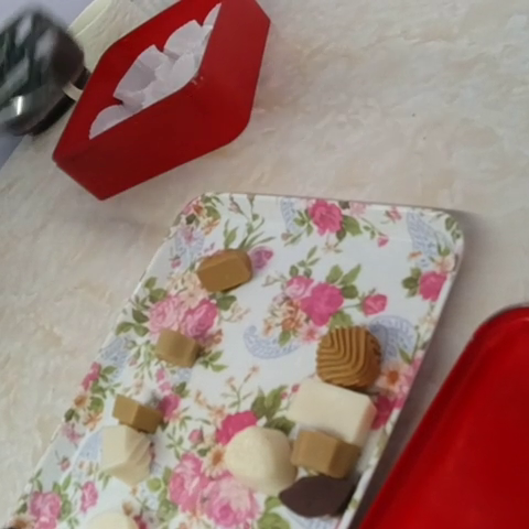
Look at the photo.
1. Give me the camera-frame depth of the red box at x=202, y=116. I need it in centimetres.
41.4 cm
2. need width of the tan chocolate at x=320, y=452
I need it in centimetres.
1.5 cm
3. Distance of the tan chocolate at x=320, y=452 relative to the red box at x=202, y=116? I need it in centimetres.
27.9 cm
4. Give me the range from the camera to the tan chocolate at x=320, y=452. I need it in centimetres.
22.1 cm
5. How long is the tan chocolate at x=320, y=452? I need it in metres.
0.027 m
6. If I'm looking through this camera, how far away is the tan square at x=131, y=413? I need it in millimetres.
298 mm
